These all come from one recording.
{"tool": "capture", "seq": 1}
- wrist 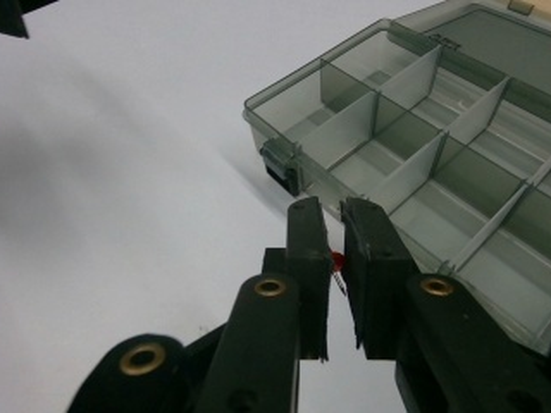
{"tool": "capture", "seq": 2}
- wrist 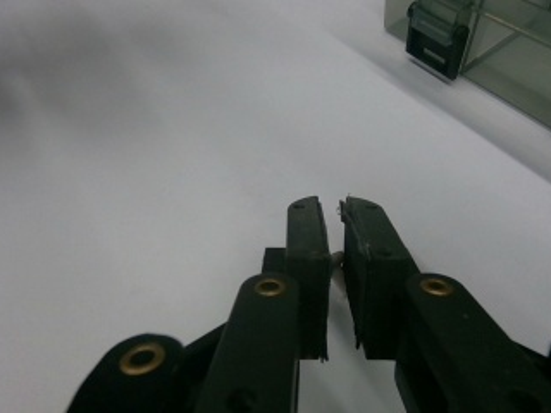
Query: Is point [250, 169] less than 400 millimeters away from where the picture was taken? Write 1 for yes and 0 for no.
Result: 1
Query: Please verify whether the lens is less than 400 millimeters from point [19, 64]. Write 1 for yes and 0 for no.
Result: 1
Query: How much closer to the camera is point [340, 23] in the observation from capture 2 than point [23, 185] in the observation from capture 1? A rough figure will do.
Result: 70 millimeters.
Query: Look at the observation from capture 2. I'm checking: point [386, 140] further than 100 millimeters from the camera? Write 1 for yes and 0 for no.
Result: 1
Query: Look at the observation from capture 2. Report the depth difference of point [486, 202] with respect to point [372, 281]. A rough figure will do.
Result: 53 millimeters.
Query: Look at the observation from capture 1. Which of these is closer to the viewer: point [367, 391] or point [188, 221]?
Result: Point [367, 391].
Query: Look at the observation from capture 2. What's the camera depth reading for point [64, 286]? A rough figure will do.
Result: 125 millimeters.
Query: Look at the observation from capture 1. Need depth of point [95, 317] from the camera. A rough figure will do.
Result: 203 millimeters.
